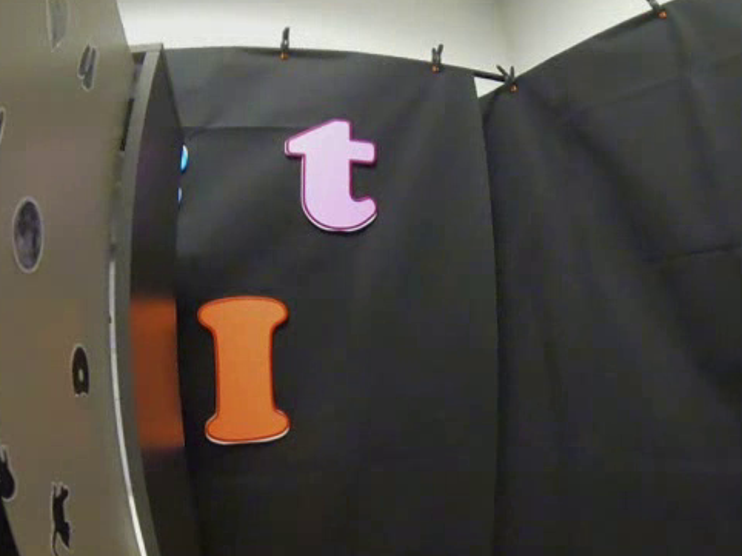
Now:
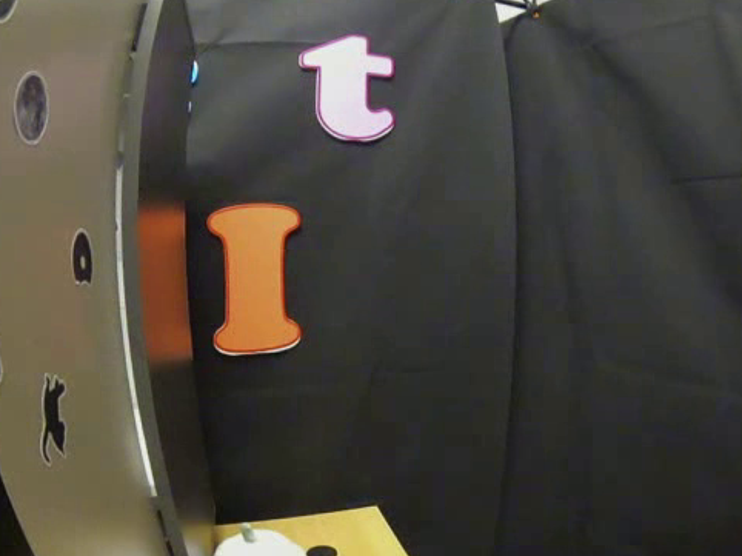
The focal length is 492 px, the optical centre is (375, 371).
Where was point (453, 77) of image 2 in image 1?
[433, 160]
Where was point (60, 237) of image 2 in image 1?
[59, 356]
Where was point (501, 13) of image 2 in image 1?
[479, 87]
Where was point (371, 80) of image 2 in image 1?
[354, 167]
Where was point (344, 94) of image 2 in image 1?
[328, 183]
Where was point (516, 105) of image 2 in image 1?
[495, 188]
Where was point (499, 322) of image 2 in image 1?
[482, 405]
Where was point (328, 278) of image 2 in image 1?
[315, 368]
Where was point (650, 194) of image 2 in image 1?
[625, 274]
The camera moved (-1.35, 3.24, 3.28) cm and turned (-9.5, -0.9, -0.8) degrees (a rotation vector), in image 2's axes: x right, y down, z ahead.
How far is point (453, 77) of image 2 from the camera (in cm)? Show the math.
Same point in image 1: (433, 160)
Lens distortion: too large to triangulate
Depth ~ 95.7 cm
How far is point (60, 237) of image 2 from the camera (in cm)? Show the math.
Same point in image 1: (59, 356)
Lens distortion: too large to triangulate
Depth ~ 26.5 cm
